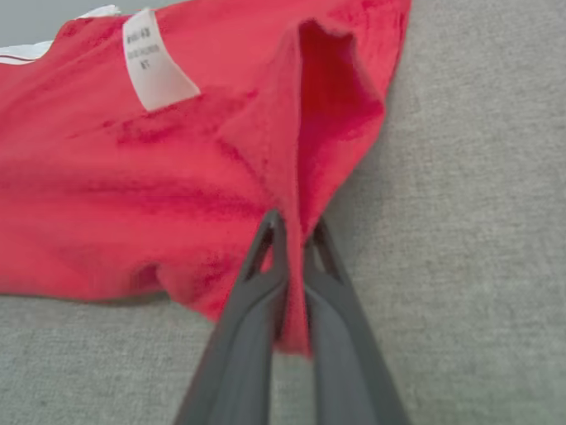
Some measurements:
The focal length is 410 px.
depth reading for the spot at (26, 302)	0.168 meters.
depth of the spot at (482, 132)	0.139 meters.
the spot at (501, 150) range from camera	0.132 meters.
